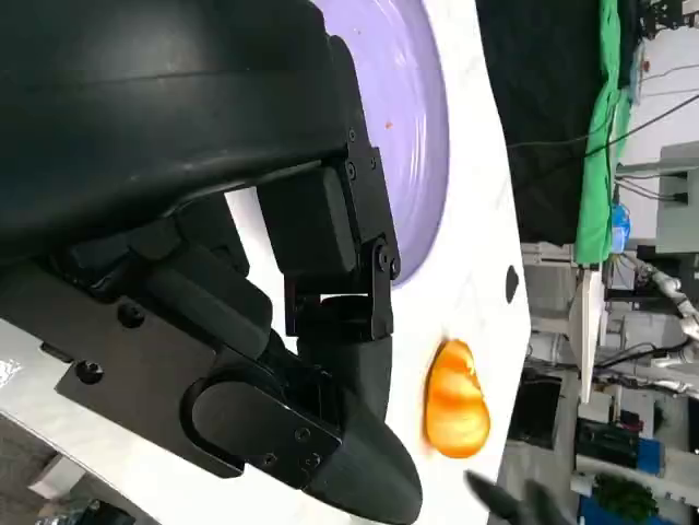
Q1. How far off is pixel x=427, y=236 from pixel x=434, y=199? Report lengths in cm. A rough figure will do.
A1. I'd say 3 centimeters.

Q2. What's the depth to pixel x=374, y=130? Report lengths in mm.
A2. Close to 268 millimeters.

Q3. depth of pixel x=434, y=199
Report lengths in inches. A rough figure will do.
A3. 12 inches or so.

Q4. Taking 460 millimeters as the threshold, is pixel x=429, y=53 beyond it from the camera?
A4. No.

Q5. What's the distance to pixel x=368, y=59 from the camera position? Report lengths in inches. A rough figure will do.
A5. Pixel x=368, y=59 sits about 10 inches away.

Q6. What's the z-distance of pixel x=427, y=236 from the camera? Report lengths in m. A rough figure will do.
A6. It's roughly 0.29 meters from the lens.

